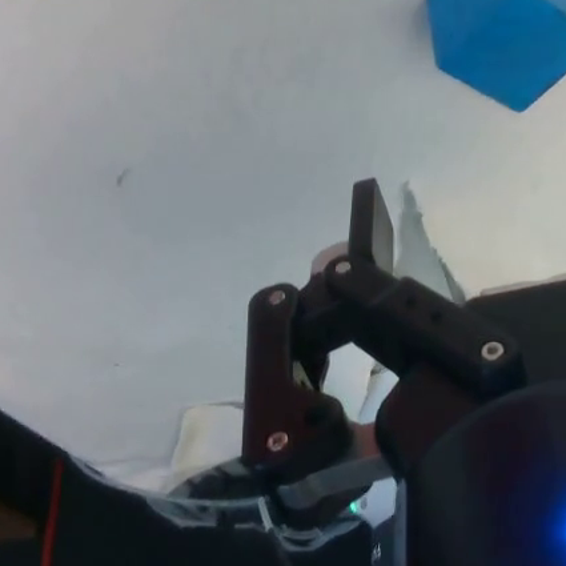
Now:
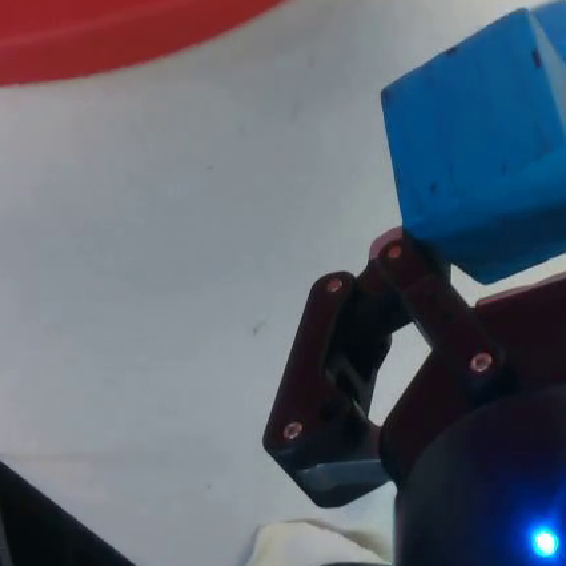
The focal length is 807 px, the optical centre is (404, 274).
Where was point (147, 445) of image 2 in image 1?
[33, 316]
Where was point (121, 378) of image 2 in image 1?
out of view
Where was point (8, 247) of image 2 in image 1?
out of view
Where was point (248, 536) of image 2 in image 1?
[174, 419]
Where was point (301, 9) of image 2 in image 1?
out of view
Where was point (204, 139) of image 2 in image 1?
out of view
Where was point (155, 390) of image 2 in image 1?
[23, 252]
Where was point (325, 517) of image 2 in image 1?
hidden
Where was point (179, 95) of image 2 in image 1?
out of view
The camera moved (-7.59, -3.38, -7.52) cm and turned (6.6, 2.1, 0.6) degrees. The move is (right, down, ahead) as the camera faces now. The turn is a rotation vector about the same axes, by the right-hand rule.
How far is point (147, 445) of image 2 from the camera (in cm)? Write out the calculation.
Match in image 1: (33, 316)
Lens distortion: small
With the camera's turn undone = (33, 316) rotated by (-6.6, -2.1, -0.6) degrees = (-8, 416)
Disparity in x = -8 - 147 = -155 px
Pixels from centre = -8 - 404 = -412 px
Depth = (focal length * move right - pixels from centre * move ahead) / disparity = (807 * (-7.59) - (-412) * (-7.52)) / (-155) = (-6125.13 - 3098.24) / (-155) = -9223.37 / (-155) = 59.5 cm
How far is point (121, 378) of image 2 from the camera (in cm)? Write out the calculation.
Match in image 1: out of view, so can't triangulate
Estimated depth: about 53.8 cm
